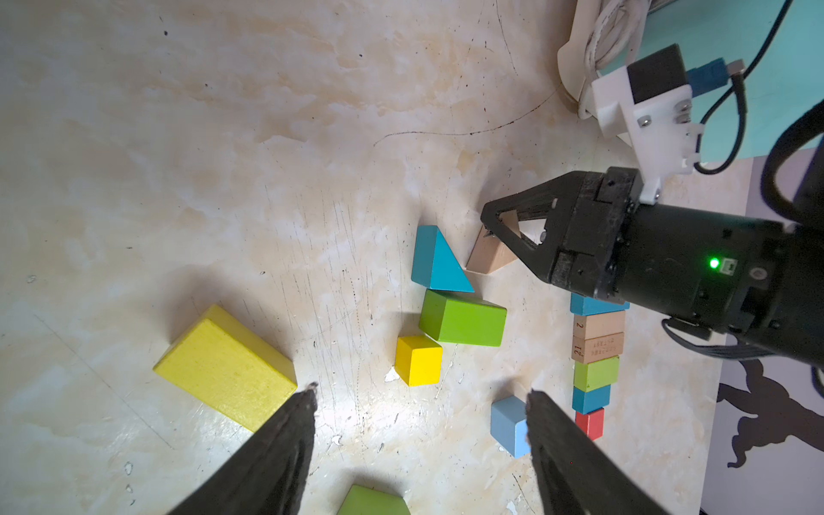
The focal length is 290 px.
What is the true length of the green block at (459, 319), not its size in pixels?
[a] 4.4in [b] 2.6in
[b]
